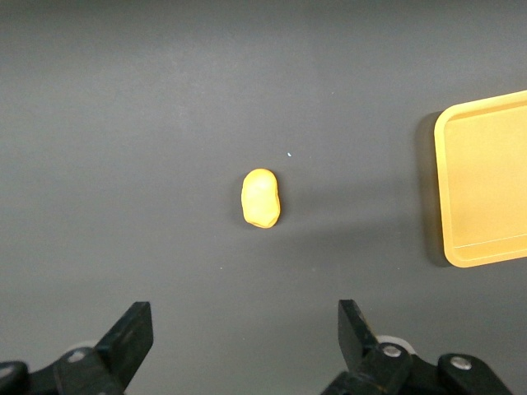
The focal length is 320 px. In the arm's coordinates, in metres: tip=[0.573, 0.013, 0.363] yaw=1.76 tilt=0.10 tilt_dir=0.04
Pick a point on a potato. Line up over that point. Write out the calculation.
Potato: at (261, 199)
Going straight down, the gripper lands at: (262, 202)
Gap right in the image ≈ 0.000 m
Gap up in the image ≈ 0.004 m
Image right, in the arm's axes = (cos(yaw), sin(yaw)) = (cos(1.76), sin(1.76)) = (-0.188, 0.982)
Image up, in the arm's axes = (-sin(yaw), cos(yaw)) = (-0.982, -0.188)
Move = gap right × image right + gap up × image up = 0.000 × (-0.188, 0.982) + 0.004 × (-0.982, -0.188) = (-0.004, -0.001) m
Target = tip + move = (0.573, 0.013) + (-0.004, -0.001) = (0.569, 0.012) m
Length of the move = √((-0.004)² + (-0.001)²) = 0.004 m
Lined up before moving (within 0.02 m)? 0.004 < 0.02, so yes
